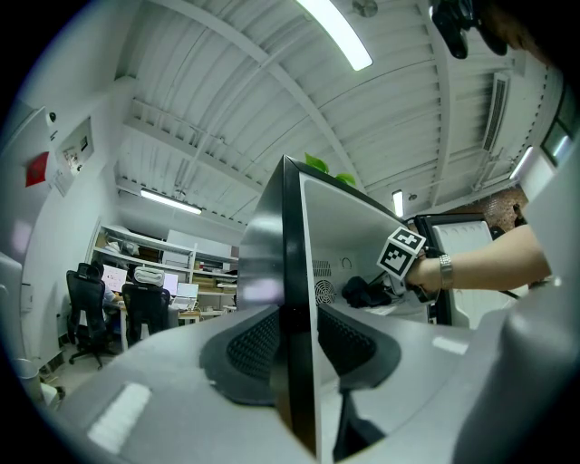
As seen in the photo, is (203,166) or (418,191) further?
(418,191)

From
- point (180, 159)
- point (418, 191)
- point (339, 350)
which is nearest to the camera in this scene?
point (339, 350)

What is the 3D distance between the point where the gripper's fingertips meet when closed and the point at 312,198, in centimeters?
14.1

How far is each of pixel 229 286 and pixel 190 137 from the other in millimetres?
3080

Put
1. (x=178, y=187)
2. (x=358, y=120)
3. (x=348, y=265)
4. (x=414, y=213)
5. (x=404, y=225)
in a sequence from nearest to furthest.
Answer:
1. (x=404, y=225)
2. (x=348, y=265)
3. (x=358, y=120)
4. (x=178, y=187)
5. (x=414, y=213)

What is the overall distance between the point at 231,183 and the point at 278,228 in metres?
2.733

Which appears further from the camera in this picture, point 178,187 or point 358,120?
point 178,187

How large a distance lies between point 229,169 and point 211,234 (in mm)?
2420

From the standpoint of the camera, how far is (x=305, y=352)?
9.5cm

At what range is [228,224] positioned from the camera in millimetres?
3533

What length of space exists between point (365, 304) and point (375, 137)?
7.492ft

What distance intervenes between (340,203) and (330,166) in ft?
7.519

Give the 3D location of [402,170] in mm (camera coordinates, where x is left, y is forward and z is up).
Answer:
(-2077, 2097, 1260)

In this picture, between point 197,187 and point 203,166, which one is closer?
point 203,166

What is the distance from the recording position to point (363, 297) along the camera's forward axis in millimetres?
317

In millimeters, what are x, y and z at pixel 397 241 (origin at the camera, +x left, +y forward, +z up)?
(-198, 230, -11)

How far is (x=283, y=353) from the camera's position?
0.095m

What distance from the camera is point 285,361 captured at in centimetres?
8.3

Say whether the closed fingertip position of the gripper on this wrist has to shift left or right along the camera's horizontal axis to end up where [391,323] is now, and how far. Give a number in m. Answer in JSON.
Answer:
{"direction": "right", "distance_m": 0.046}

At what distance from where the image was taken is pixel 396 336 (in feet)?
0.157

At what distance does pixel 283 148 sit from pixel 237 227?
2606 millimetres

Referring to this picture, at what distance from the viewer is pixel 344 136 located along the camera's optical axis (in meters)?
1.623

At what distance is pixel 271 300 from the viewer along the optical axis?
128 mm

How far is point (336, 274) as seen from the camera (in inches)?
16.30

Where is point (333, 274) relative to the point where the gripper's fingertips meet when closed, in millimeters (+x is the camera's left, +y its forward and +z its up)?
(-109, 297, -64)

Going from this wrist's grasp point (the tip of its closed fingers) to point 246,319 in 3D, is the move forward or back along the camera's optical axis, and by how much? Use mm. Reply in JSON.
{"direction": "back", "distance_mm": 33}

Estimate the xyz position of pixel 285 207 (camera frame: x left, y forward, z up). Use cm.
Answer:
(0.9, 13.2, 2.7)
